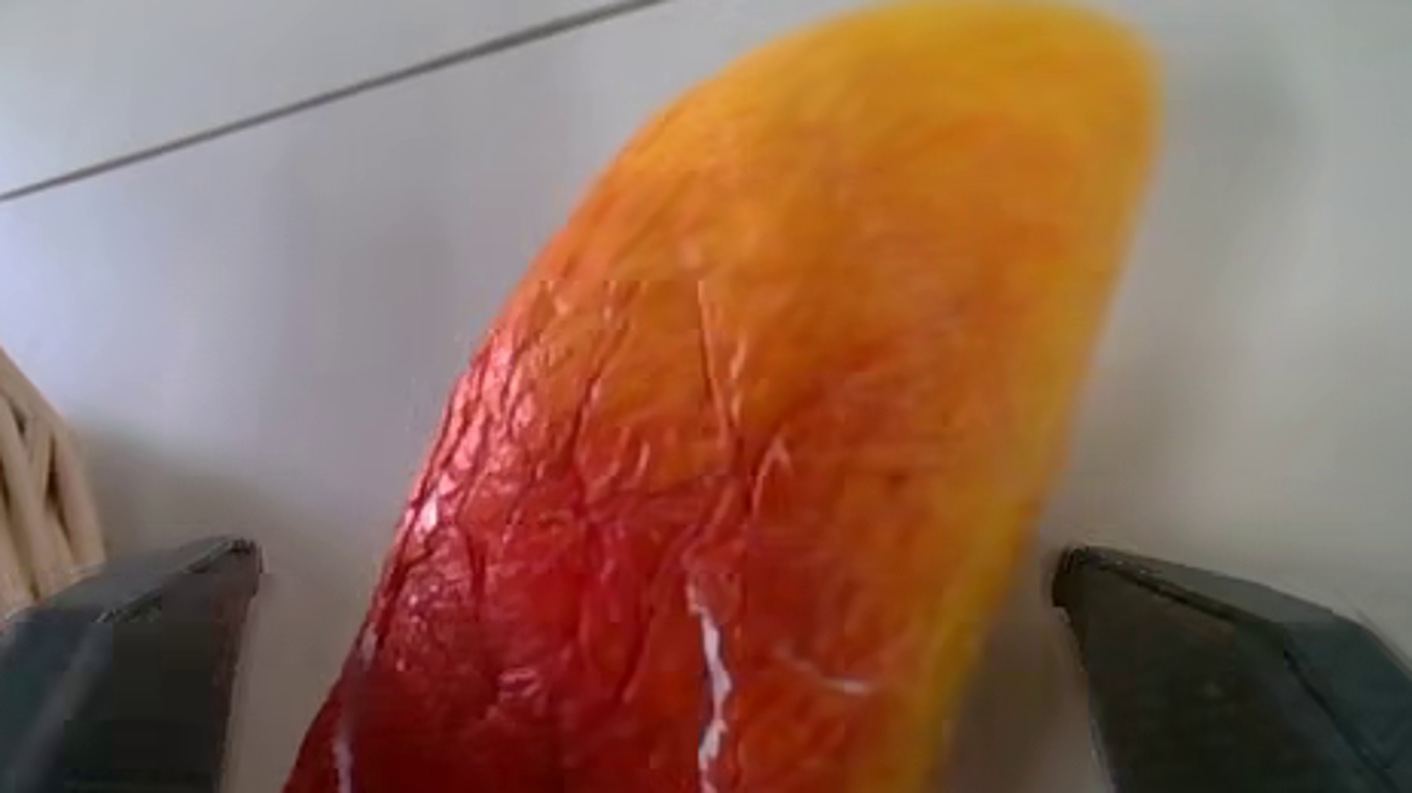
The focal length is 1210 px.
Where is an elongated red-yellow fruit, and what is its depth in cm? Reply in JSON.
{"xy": [675, 678], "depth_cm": 7.5}
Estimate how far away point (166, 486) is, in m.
0.16
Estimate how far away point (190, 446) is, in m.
0.16
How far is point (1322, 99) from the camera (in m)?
0.10
